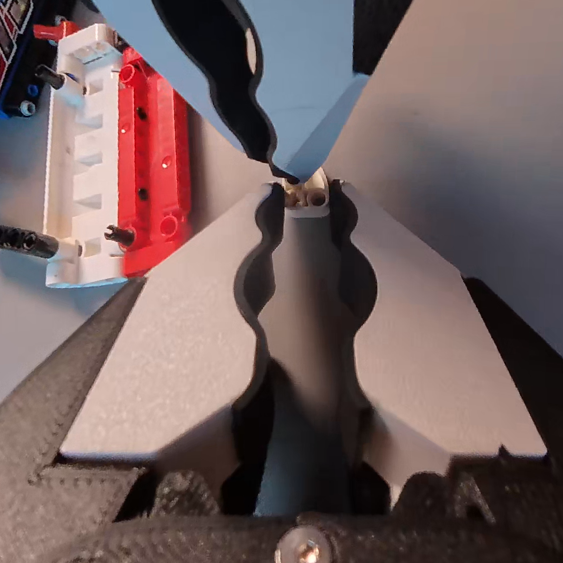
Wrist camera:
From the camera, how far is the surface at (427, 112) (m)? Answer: About 0.153 m.
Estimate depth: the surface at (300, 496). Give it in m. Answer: I'd say 0.141 m.
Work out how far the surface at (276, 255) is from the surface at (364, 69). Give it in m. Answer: 0.082 m
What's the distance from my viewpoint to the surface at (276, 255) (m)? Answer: 0.156 m.
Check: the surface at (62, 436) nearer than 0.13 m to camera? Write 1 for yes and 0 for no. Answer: 1
